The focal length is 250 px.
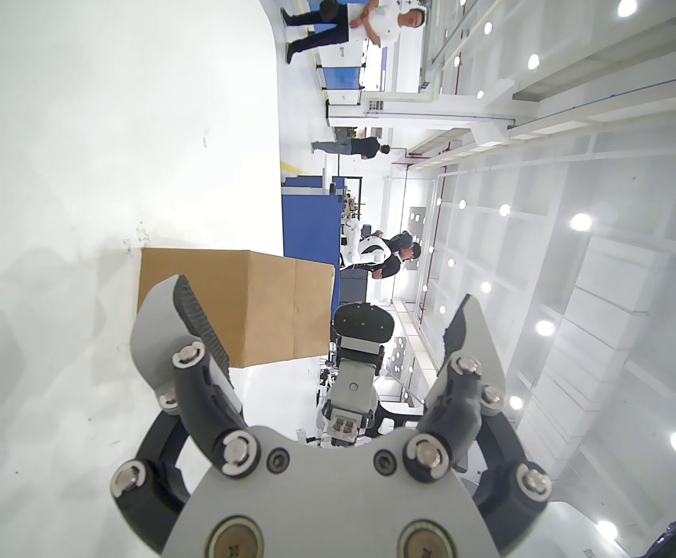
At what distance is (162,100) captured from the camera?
185mm

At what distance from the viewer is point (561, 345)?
414.5cm

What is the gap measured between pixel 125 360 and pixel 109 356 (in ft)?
0.046

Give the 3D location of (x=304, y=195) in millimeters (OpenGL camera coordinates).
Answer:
(-99, 373, -1050)

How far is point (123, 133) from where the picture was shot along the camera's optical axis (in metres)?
0.154

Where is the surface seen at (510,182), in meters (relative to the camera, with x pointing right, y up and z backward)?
(3.669, 2.076, -4.929)

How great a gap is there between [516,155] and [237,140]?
6373mm

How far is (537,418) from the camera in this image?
4528mm

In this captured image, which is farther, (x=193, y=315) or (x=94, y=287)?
(x=94, y=287)

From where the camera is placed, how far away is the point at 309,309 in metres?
0.213

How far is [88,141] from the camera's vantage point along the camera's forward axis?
131 mm

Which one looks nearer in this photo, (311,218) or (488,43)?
(311,218)

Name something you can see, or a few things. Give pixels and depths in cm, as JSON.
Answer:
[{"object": "carton", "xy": [247, 302], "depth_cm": 16.2}]

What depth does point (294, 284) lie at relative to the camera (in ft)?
0.634

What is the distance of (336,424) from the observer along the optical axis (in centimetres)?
25.5

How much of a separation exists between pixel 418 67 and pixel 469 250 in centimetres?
424.4

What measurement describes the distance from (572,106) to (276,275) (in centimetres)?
581.7

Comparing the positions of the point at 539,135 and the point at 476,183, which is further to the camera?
the point at 476,183
